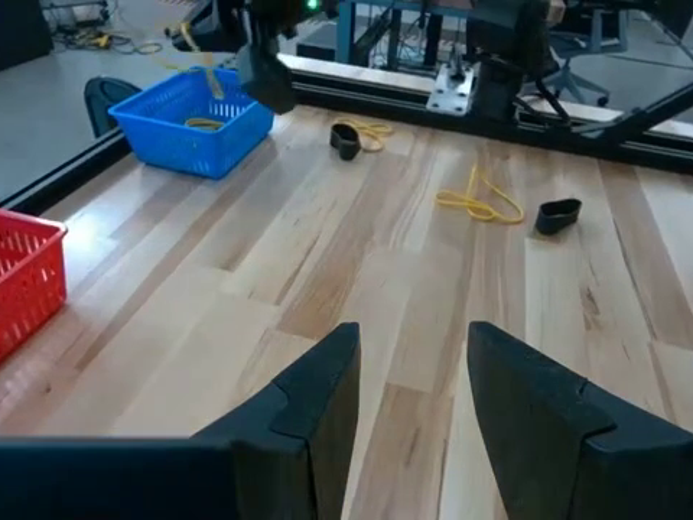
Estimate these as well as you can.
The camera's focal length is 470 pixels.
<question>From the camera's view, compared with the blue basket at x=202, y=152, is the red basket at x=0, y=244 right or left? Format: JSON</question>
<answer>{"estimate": "left"}</answer>
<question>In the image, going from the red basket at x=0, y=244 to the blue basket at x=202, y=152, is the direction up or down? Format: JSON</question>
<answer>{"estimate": "up"}</answer>
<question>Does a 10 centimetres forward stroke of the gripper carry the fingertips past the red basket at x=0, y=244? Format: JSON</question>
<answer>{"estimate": false}</answer>
